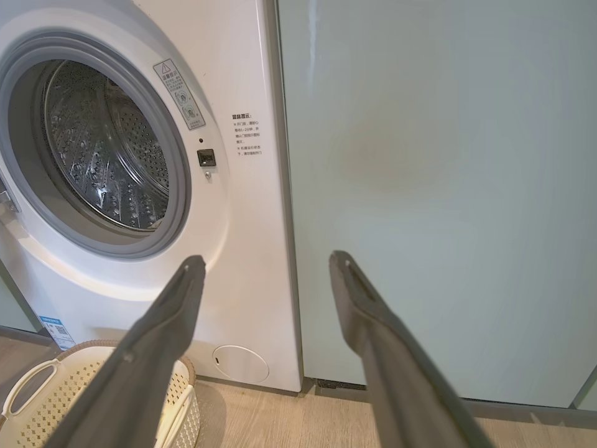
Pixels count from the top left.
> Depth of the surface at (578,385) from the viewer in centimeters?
46
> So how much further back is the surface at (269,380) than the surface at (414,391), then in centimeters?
51
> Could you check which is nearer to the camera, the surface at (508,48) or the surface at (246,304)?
surface at (508,48)
